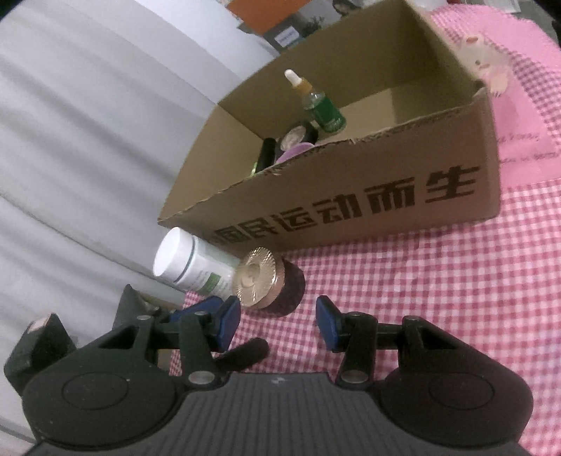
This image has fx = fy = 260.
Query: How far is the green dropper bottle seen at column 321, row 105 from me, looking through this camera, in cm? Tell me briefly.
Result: Depth: 26.3 cm.
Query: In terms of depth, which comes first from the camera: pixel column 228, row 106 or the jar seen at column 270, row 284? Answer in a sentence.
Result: The jar seen at column 270, row 284 is closer.
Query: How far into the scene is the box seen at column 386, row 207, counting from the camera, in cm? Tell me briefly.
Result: About 16.1 cm.
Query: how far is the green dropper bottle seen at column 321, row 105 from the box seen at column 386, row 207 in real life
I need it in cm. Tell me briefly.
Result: Approximately 16.6 cm.
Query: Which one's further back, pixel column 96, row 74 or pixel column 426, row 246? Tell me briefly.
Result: Farther: pixel column 96, row 74
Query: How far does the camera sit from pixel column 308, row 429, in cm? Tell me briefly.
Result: Somewhere near 4.1 cm.
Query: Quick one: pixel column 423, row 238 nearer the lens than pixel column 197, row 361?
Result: no
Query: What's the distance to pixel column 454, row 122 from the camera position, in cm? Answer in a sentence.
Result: It's 9.0 cm away.
